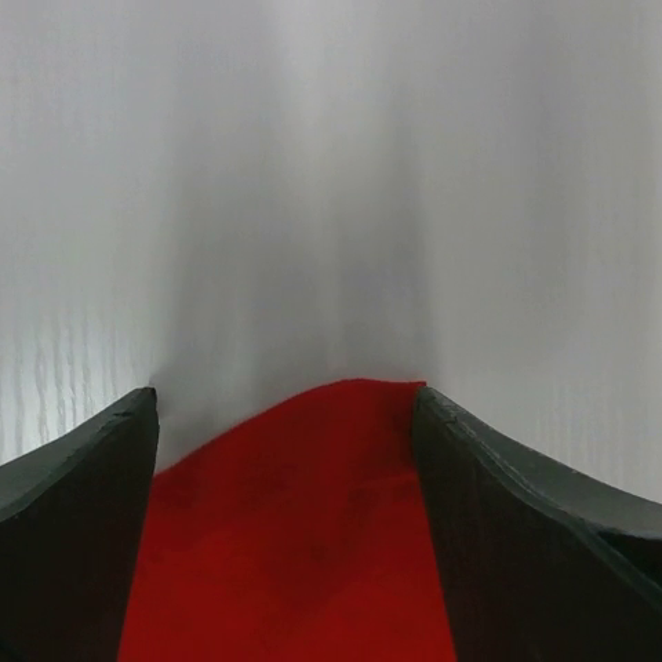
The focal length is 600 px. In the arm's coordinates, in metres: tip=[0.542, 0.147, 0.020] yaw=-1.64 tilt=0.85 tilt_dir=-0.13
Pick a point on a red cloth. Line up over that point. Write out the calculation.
Red cloth: at (286, 573)
Where the gripper would land: (284, 401)
Gap right in the image ≈ 0.000 m
Gap up in the image ≈ -0.045 m
Image right, in the arm's axes = (cos(yaw), sin(yaw)) = (cos(-1.64), sin(-1.64)) = (-0.069, -0.998)
Image up, in the arm's axes = (-sin(yaw), cos(yaw)) = (0.998, -0.069)
Move = gap right * image right + gap up * image up = 0.000 * (-0.069, -0.998) + (-0.045) * (0.998, -0.069) = (-0.045, 0.003) m
Target = tip + move = (0.542, 0.147) + (-0.045, 0.003) = (0.497, 0.150) m
Distance to move = sqrt((-0.045)^2 + 0.003^2) = 0.045 m
Lined up already (within 0.02 m)? 0.045 >= 0.02, so no
